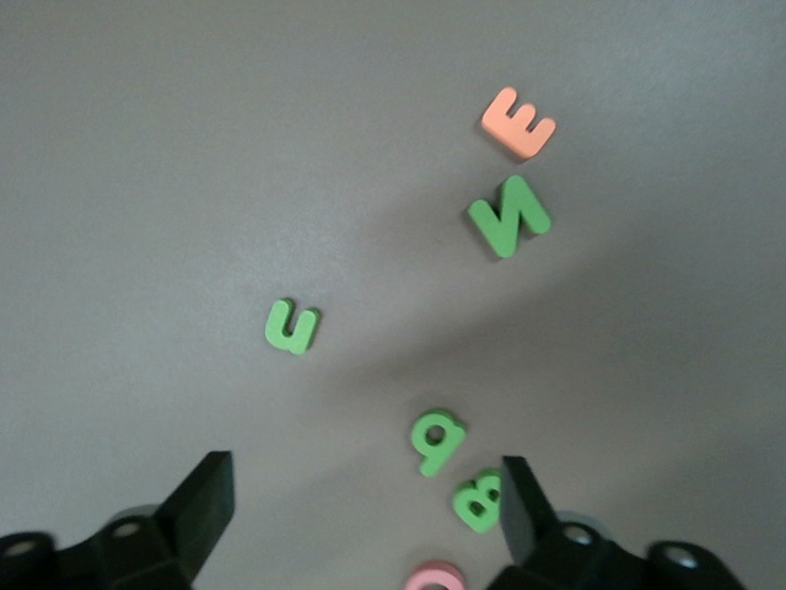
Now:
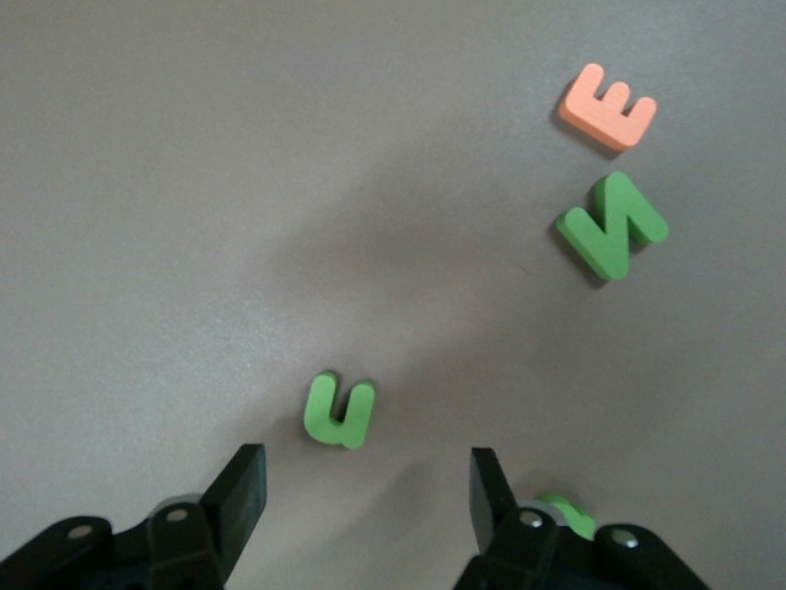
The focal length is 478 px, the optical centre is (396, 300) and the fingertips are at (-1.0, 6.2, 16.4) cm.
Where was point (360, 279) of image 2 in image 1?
[317, 235]
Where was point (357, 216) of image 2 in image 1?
[319, 188]
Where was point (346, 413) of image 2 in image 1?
[294, 329]
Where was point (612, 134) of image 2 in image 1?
[517, 145]
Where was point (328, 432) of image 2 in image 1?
[281, 341]
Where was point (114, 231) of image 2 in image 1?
[147, 180]
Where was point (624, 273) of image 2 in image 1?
[510, 254]
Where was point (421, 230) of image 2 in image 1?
[366, 203]
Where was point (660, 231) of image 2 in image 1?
[543, 225]
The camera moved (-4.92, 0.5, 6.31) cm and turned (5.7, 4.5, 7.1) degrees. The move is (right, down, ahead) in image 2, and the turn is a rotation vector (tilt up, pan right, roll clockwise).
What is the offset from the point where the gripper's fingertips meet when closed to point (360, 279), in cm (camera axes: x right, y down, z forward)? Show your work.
In image 1: (317, 235)
Lens distortion: small
Corrected for the turn = (317, 235) rotated by (-5.7, -4.5, -7.1) degrees = (274, 295)
Shift in x = 274 - 360 = -86 px
Pixels from centre = 274 - 396 = -122 px
Depth = (focal length × move right - pixels from centre × move ahead) / shift = (478 × (-4.92) - (-122) × 6.31) / (-86) = (-2351.76 - (-769.82)) / (-86) = -1581.94 / (-86) = 18.4 cm
Right of the camera = (x - centre x) × depth / focal length = (360 - 396) × 18.4 / 478 = -1.4 cm
Down from the camera = (y - centre y) × depth / focal length = (279 - 300) × 18.4 / 478 = -0.8 cm
From the fingertips = (right, down, depth) - fingertips = (-1.4, -0.8, 18.4) - (-1.0, 6.2, 16.4) = (-0.4, -7.0, 2.0) cm
Would the fingertips close on that exact spot? no
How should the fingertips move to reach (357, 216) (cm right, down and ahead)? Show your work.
In image 1: (319, 188)
Lens distortion: small
Corrected for the turn = (319, 188) rotated by (-5.7, -4.5, -7.1) degrees = (271, 248)
Shift in x = 271 - 357 = -86 px
Pixels from centre = 271 - 396 = -125 px
Depth = (focal length × move right - pixels from centre × move ahead) / shift = (478 × (-4.92) - (-125) × 6.31) / (-86) = (-2351.76 - (-788.75)) / (-86) = -1563.01 / (-86) = 18.2 cm
Right of the camera = (x - centre x) × depth / focal length = (357 - 396) × 18.2 / 478 = -1.5 cm
Down from the camera = (y - centre y) × depth / focal length = (216 - 300) × 18.2 / 478 = -3.2 cm
From the fingertips = (right, down, depth) - fingertips = (-1.5, -3.2, 18.2) - (-1.0, 6.2, 16.4) = (-0.5, -9.4, 1.8) cm
Would the fingertips close on that exact spot? no
